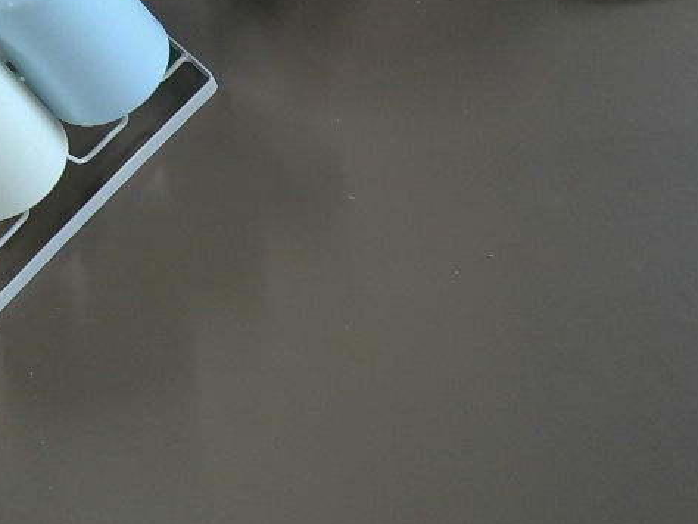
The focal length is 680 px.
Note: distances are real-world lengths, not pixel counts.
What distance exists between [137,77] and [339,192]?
0.459 feet

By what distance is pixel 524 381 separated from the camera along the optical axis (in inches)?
15.48

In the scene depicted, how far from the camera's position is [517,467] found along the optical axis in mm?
385

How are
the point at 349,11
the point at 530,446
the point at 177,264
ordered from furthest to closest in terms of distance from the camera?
the point at 349,11, the point at 177,264, the point at 530,446

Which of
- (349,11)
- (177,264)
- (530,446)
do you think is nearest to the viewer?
(530,446)

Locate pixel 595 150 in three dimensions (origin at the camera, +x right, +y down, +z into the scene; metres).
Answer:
(0.147, -0.067, 0.418)

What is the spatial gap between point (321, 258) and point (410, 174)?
0.244 feet

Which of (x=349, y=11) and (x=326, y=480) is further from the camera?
(x=349, y=11)

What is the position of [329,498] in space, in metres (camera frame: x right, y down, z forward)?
(-0.011, 0.132, 0.385)

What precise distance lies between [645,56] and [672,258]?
0.413 ft

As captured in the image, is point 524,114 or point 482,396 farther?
point 524,114

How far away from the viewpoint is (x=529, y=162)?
418mm

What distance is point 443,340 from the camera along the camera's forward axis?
1.310ft

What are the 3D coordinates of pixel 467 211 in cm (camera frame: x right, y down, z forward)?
(7.0, -3.0, 41.4)

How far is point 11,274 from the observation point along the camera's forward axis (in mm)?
416

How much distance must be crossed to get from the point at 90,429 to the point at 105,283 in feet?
0.286

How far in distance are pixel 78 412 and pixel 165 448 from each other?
5.7 centimetres

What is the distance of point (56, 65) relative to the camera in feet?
1.011

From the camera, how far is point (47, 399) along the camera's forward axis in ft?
1.317

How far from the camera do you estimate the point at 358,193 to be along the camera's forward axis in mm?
419

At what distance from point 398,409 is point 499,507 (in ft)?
0.244

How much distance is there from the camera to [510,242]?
40.9cm
